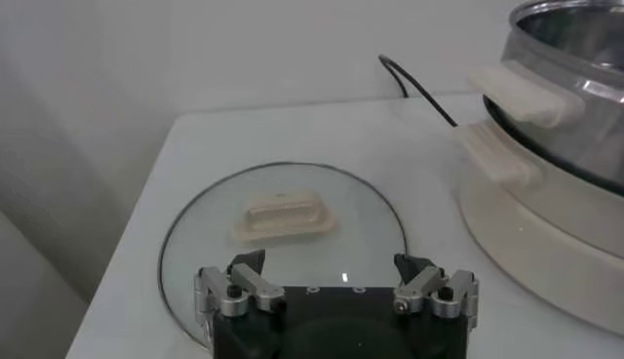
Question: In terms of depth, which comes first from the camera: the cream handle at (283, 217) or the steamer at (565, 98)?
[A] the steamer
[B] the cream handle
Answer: [A] the steamer

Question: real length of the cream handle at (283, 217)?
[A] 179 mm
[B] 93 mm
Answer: [B] 93 mm

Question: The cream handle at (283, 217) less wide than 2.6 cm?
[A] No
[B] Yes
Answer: [A] No

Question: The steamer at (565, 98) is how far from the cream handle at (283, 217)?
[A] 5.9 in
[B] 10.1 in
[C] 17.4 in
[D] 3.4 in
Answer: [B] 10.1 in

